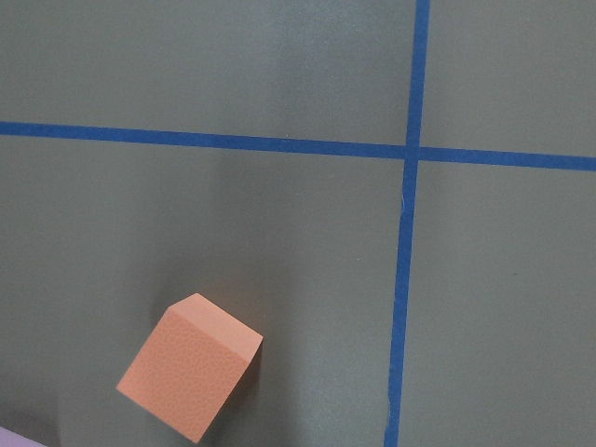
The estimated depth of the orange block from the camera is 25.5 cm.
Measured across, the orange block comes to 5.9 cm.
